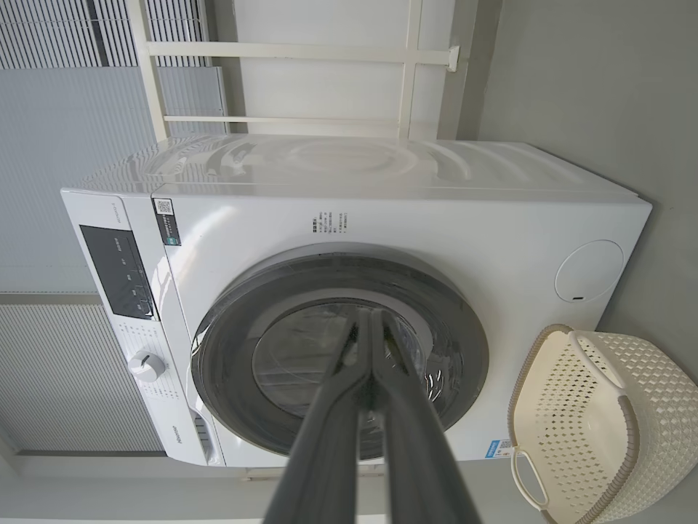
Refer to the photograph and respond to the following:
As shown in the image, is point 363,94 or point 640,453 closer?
point 640,453

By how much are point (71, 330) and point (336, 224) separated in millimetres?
1489

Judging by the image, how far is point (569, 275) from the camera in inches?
19.80

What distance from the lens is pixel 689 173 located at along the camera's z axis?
409 millimetres

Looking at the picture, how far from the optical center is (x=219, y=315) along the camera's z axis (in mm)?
472

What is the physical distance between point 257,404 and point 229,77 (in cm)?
93.6

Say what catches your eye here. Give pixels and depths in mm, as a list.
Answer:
- white washing machine (404, 211): 443 mm
- basket (666, 429): 341 mm
- washing machine door (237, 378): 552 mm

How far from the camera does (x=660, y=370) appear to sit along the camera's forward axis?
37.5cm

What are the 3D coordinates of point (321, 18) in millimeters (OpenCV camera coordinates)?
(-77, -686, 1000)

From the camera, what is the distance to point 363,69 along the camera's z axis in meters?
1.068

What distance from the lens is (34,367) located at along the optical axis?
150.2 centimetres

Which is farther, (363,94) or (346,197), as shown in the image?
(363,94)

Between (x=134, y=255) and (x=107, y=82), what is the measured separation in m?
0.882

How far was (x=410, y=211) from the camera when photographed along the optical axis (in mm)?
443

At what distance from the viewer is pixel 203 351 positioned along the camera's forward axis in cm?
50.1

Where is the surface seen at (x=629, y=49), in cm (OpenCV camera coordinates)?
(41.3, -31.4, 50.0)

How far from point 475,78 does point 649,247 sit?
2.509 feet

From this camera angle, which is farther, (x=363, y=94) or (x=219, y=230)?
(x=363, y=94)
